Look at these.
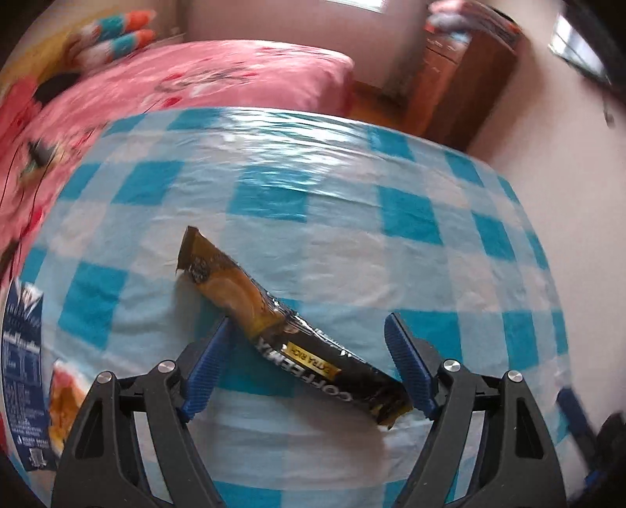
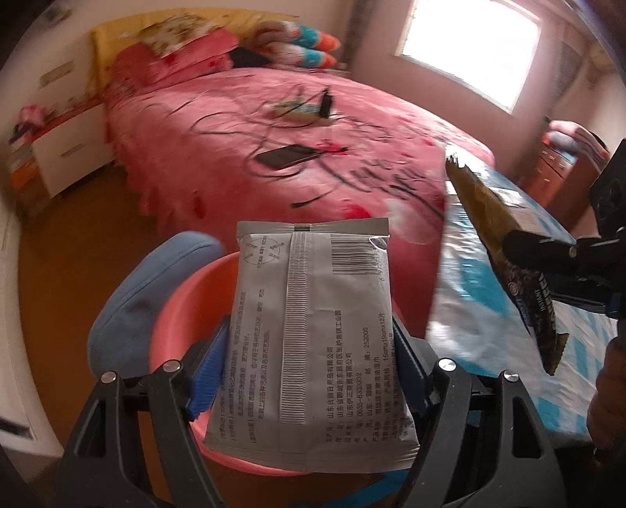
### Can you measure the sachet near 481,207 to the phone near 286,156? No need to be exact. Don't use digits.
forty-one centimetres

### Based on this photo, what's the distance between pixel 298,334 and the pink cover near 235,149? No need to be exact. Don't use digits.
forty-four centimetres

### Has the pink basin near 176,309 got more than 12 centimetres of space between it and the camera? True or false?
true

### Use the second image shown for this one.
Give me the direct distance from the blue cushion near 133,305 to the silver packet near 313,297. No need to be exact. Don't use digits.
twenty-two centimetres

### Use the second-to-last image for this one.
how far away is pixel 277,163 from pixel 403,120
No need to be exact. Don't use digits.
one hundred eighty-six centimetres

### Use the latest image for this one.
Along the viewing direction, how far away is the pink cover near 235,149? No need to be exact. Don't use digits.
forty-three centimetres

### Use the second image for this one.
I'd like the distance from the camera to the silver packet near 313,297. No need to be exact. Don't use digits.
eleven centimetres

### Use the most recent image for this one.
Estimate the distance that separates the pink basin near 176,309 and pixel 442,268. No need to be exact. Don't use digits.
twenty-four centimetres

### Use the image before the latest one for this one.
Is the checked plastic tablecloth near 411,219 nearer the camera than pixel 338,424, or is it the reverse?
pixel 338,424

